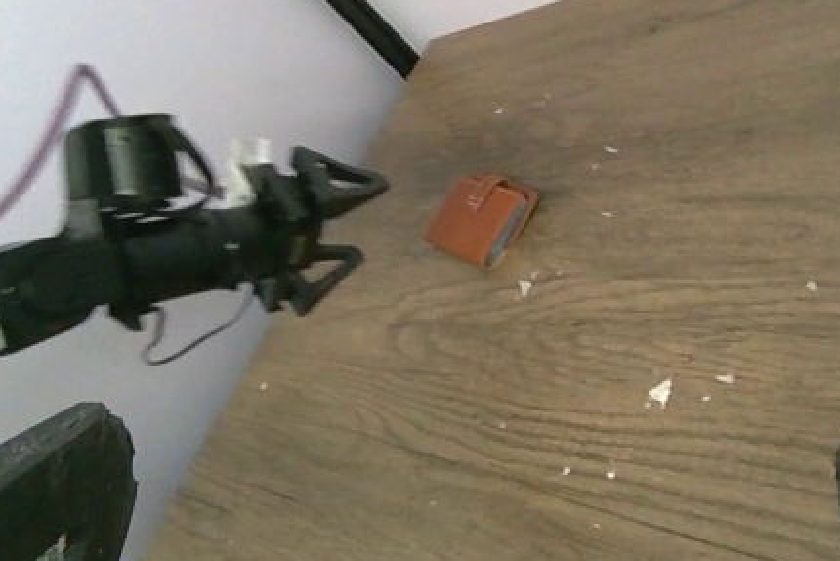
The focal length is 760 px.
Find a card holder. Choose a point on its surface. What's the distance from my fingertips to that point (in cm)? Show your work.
Where the fingertips would meet: pixel (485, 453), depth ≈ 9.5 cm
Card holder: pixel (483, 215), depth ≈ 67.1 cm
Forward = object depth - fingertip depth = 67.1 - 9.5 = 57.6 cm
Right of the fingertips ≈ 0.8 cm
Down from the fingertips ≈ -0.1 cm
Straight-line distance = sqrt(forward^2 + right^2 + down^2) = sqrt(57.6^2 + 0.8^2 + (-0.1)^2) = 57.6 cm
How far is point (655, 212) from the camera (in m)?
0.570
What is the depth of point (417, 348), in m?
0.649
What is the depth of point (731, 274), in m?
0.493
